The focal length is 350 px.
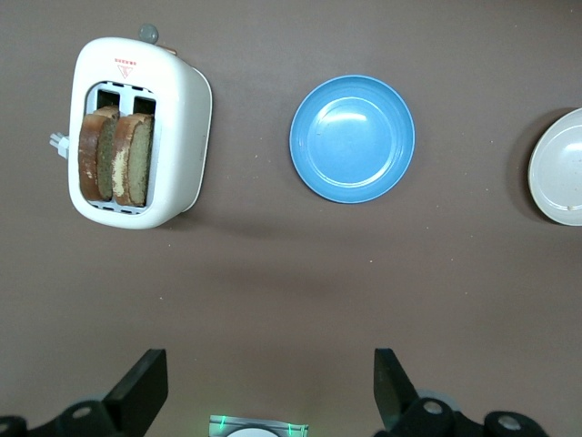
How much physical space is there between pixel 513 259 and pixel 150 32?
720 mm

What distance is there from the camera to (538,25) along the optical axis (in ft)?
1.81

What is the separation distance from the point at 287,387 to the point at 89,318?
1.277ft

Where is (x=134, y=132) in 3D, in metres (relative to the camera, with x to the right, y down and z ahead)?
(-0.169, -0.095, 0.371)

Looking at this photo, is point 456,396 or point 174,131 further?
point 456,396

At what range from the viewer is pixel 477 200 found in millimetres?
612

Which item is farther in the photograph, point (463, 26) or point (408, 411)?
point (463, 26)

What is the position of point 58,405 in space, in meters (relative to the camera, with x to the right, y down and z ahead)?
(-0.452, 0.351, 0.672)

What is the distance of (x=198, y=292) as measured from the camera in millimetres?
629

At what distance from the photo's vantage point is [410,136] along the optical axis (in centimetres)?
55.8

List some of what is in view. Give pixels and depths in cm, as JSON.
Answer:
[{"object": "blue plate", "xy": [352, 138], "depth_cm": 57.1}, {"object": "white toaster", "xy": [177, 117], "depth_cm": 41.3}, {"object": "round beige plate", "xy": [562, 167], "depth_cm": 59.7}]

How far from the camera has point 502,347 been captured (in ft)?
2.23

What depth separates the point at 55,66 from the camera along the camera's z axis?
1.760 ft

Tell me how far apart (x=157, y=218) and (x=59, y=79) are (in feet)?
1.01

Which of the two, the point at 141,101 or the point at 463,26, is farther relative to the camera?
the point at 463,26

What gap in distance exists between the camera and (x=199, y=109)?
477 millimetres

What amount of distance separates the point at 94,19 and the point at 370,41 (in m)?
0.42

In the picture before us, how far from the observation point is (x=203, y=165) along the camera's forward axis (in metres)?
0.56
